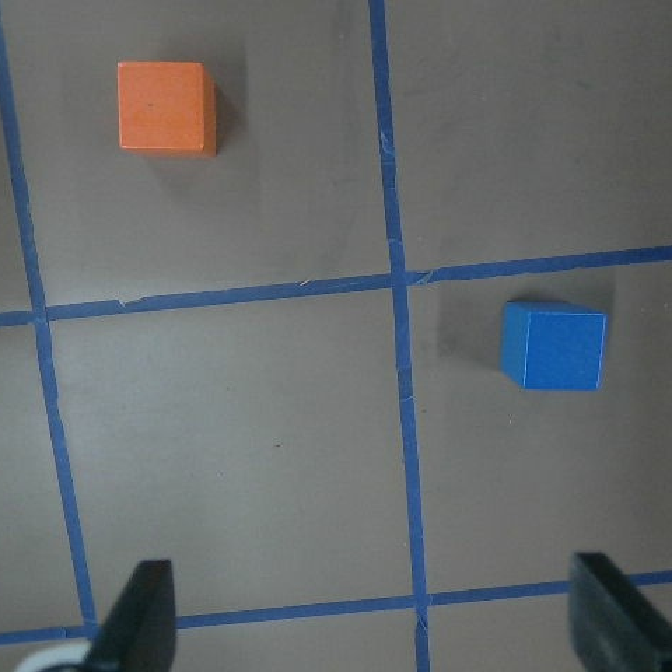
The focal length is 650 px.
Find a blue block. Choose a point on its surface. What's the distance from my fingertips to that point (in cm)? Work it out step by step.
Where the fingertips would meet: pixel (367, 570), depth ≈ 16.0 cm
Blue block: pixel (555, 342), depth ≈ 39.8 cm
Forward = object depth - fingertip depth = 39.8 - 16.0 = 23.8 cm
Right of the fingertips ≈ 13.2 cm
Down from the fingertips ≈ -5.4 cm
Total distance = √(forward² + right² + down²) = √(23.8² + 13.2² + (-5.4)²) = 27.7 cm
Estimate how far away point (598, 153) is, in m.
0.428
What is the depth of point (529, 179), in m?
0.431
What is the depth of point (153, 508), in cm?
46.9
